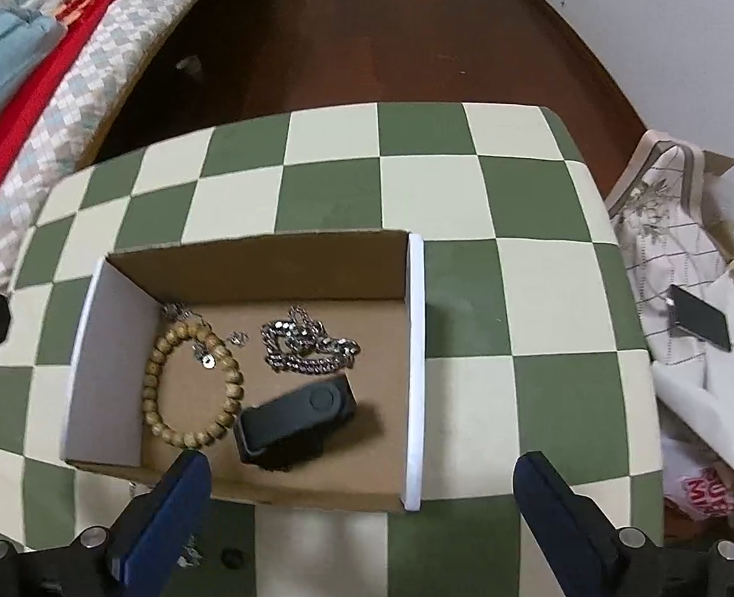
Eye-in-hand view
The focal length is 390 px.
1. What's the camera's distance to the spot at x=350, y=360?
226 mm
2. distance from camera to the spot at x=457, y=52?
1085 mm
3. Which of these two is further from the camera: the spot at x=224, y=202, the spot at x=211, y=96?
the spot at x=211, y=96
